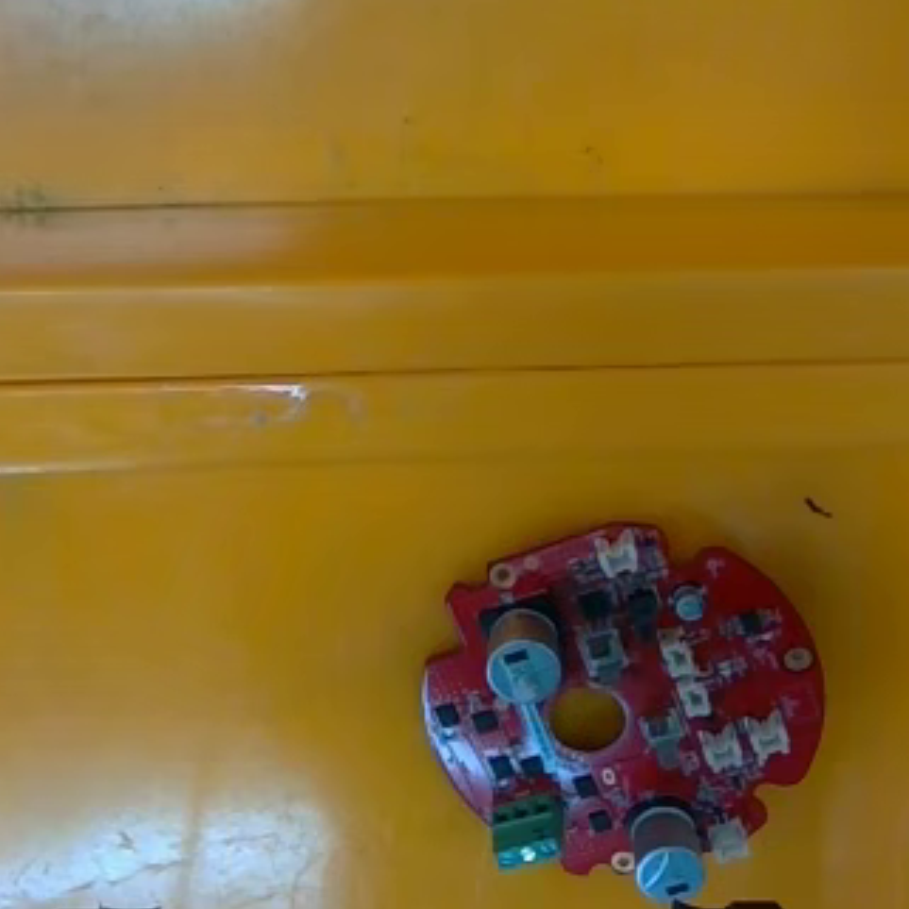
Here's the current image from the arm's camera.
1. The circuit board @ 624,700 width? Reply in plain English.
Somewhere near 9.3 cm.
